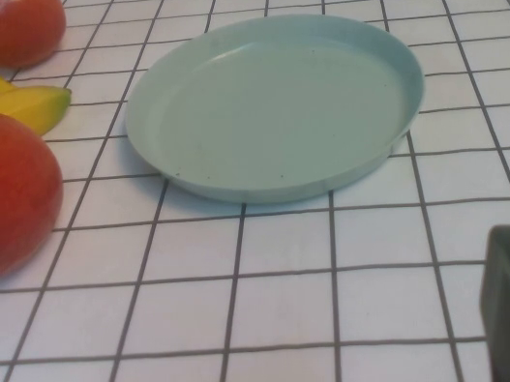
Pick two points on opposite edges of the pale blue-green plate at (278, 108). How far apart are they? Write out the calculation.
Physical size ≈ 18.1 cm
Edges: (127, 128), (423, 91)
Apparent size = √((423 − 127)² + (128 − 91)²) = 298 px
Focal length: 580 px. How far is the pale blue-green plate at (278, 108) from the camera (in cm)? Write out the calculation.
Distance from the camera = focal length × physical size / apparent size = 580 × 18.1 / 298 = 35.2 cm
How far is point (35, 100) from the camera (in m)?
0.374
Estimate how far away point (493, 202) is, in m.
0.306
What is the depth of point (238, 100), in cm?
39.1
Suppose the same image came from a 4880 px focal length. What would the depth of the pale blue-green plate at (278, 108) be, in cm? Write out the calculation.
Distance from the camera = focal length × physical size / apparent size = 4880 × 18.1 / 298 = 296.4 cm
